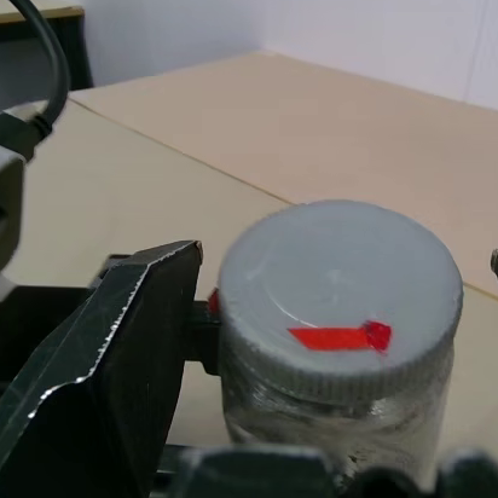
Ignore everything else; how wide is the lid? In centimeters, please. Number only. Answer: 4.3
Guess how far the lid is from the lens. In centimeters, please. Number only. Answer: 8.1
